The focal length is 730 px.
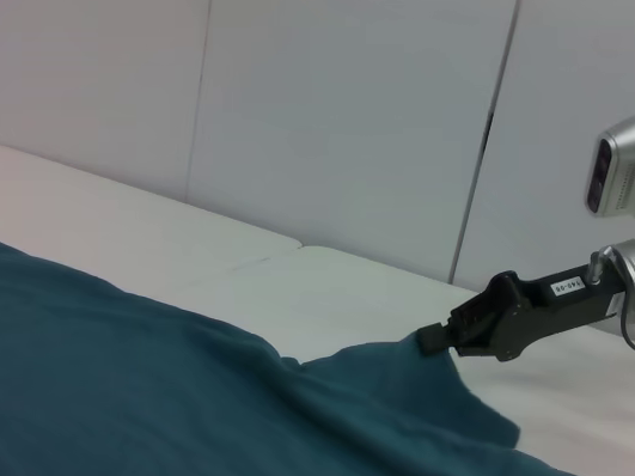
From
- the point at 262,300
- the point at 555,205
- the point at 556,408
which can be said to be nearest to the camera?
the point at 556,408

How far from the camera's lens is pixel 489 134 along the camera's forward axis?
0.830 meters

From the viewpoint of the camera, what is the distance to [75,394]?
452mm

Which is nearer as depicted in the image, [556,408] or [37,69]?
[556,408]

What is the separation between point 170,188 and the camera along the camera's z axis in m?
1.015

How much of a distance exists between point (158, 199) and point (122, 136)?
0.374ft

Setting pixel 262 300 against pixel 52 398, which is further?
pixel 262 300

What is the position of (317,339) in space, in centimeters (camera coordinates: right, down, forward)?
(0.0, 8.6, 61.4)

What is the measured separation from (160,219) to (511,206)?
0.417 metres

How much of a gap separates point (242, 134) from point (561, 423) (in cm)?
56.9

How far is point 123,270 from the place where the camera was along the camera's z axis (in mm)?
689

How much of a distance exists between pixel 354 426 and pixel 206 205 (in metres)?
0.590

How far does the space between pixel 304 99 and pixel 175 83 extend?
191 millimetres

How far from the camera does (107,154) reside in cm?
104.9

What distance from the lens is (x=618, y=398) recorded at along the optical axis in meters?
0.615

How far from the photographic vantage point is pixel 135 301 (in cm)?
60.3

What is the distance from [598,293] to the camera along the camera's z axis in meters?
0.520

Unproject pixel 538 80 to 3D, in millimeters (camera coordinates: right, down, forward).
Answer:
(241, -172, 800)

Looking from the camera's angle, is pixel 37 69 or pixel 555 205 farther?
pixel 37 69

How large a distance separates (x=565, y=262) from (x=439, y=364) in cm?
35.5

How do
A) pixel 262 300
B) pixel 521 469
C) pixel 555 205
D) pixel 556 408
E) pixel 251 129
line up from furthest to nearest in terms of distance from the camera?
pixel 251 129 → pixel 555 205 → pixel 262 300 → pixel 556 408 → pixel 521 469

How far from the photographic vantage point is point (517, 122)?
2.677ft

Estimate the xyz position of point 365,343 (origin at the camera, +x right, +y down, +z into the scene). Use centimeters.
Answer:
(3.8, 8.3, 57.1)
